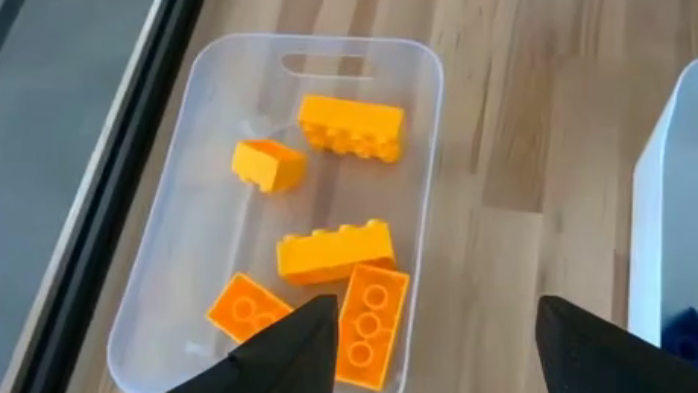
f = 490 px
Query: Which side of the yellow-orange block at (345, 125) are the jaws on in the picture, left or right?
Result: right
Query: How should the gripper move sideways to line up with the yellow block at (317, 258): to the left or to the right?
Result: left
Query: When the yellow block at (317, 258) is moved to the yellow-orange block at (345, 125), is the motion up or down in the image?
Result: up
